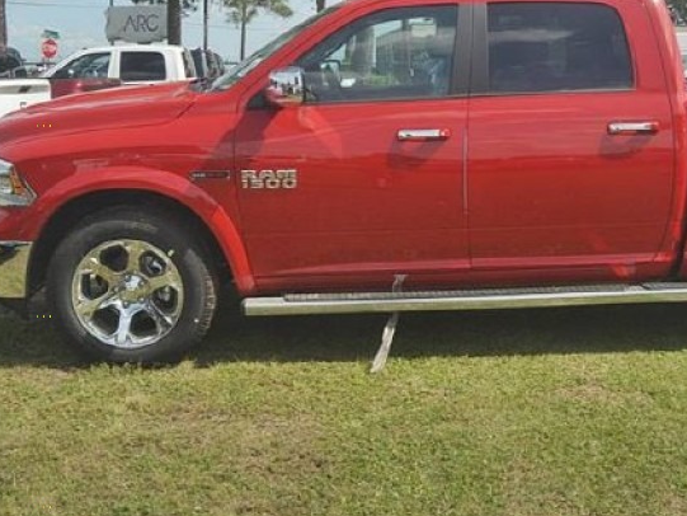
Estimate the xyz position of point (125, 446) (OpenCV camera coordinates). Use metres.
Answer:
(-0.82, 0.71, 3.29)

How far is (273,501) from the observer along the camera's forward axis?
2868 millimetres

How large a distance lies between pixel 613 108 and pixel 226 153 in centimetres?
181

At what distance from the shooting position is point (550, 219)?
3702 millimetres

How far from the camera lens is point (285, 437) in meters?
3.27

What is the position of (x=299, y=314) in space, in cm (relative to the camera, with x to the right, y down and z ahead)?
(-21, 27, 414)

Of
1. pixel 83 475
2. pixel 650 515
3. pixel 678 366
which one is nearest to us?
pixel 650 515

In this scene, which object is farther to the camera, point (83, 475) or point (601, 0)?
point (601, 0)

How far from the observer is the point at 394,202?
12.2 ft

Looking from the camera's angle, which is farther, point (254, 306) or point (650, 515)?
point (254, 306)

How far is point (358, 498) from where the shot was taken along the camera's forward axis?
284 cm

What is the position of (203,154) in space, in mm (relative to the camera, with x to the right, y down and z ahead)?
(-637, -482, 3767)

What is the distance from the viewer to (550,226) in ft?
12.2

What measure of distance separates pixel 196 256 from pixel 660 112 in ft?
7.49

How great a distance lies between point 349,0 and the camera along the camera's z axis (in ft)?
13.0

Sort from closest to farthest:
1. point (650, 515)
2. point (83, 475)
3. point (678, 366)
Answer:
1. point (650, 515)
2. point (83, 475)
3. point (678, 366)

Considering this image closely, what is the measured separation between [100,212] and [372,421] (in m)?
1.63

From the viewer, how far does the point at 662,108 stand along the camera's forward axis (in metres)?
3.60

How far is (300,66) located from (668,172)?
1.80 m

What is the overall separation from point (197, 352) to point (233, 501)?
1387mm

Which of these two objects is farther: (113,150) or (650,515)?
(113,150)

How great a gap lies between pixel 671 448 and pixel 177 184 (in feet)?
7.81

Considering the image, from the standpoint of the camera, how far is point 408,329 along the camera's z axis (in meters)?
4.32
